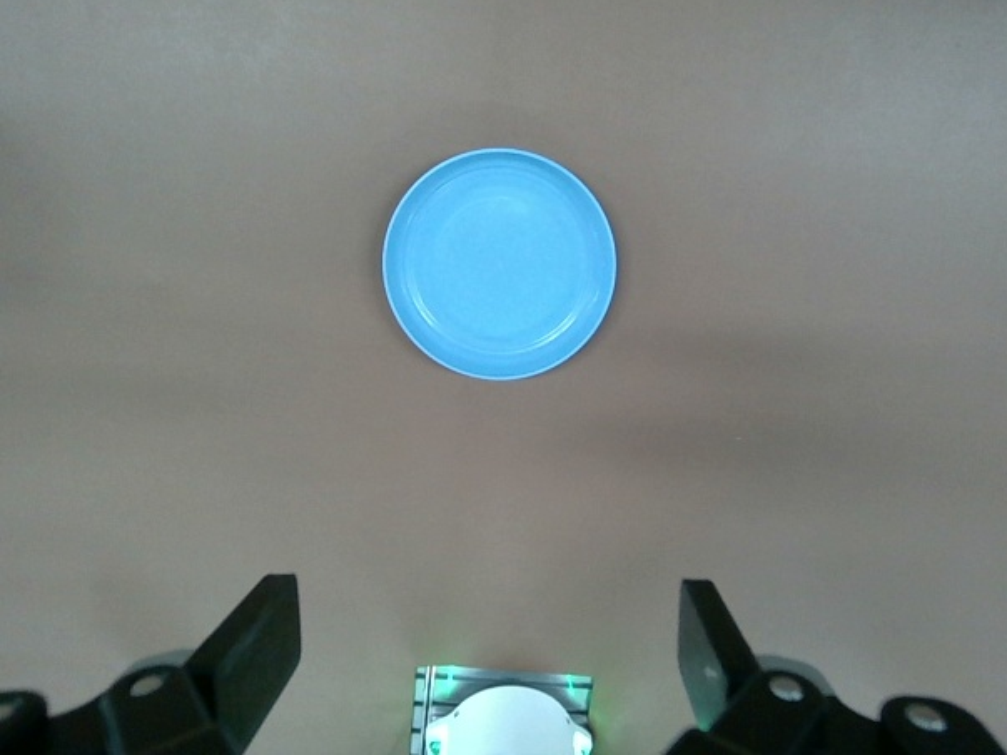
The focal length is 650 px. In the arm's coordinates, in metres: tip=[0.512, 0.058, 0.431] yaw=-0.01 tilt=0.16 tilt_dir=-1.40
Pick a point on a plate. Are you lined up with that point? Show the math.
Plate: at (498, 253)
Going straight down, the gripper lands at: (506, 291)
Error right in the picture ≈ -0.006 m
Error up in the picture ≈ 0.035 m
Picture right, in the arm's axes = (cos(yaw), sin(yaw)) = (cos(-0.01), sin(-0.01)) = (1.000, -0.010)
Picture up, in the arm's axes = (-sin(yaw), cos(yaw)) = (0.010, 1.000)
Move = error right * picture right + error up * picture up = -0.006 * (1.000, -0.010) + 0.035 * (0.010, 1.000) = (-0.006, 0.035) m
Goal = tip + move = (0.512, 0.058) + (-0.006, 0.035) = (0.506, 0.093) m
Length of the move = sqrt((-0.006)^2 + 0.035^2) = 0.036 m
Lined up (within 0.02 m)? 0.036 >= 0.02, so no
